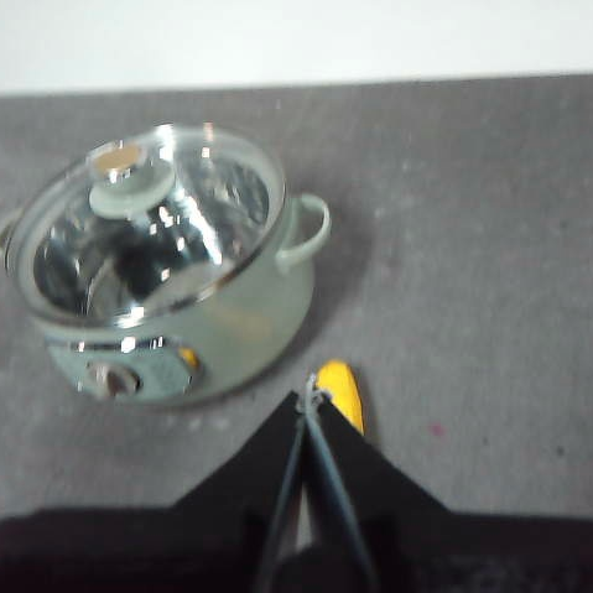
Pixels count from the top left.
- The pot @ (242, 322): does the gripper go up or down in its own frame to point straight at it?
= down
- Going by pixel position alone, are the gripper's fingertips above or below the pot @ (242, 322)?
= below
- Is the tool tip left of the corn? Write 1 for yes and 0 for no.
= 1
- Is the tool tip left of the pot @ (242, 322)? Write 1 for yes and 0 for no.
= 0
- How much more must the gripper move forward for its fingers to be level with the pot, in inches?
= 11.2
